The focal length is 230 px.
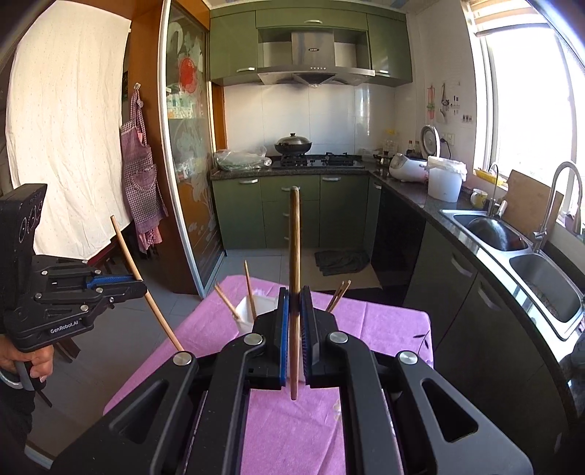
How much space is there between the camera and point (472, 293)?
0.561 m

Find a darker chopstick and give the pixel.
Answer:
(294, 238)

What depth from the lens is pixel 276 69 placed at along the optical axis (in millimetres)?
1356

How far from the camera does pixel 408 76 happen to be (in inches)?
53.70

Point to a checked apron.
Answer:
[141,175]

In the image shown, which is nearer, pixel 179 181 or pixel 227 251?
pixel 179 181

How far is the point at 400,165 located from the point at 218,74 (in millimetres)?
1582

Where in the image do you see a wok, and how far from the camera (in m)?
[293,144], 1.715 m

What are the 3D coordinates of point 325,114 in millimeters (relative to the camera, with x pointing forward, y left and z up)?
(1927, -345, 1226)

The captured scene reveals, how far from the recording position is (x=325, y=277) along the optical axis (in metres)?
1.790

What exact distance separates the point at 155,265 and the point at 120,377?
4.139 feet

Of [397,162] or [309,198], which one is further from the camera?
[309,198]

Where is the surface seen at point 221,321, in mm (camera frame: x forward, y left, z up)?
(511, 170, -197)

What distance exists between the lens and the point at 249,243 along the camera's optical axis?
2018 mm

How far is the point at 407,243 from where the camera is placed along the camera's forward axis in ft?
3.590

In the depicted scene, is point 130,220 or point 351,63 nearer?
point 130,220

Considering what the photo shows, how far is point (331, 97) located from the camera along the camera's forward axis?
1.838 m

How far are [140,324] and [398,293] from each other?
5.838 ft

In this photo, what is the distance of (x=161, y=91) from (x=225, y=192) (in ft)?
3.275

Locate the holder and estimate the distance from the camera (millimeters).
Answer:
(243, 312), 344 millimeters

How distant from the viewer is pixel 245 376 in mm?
68
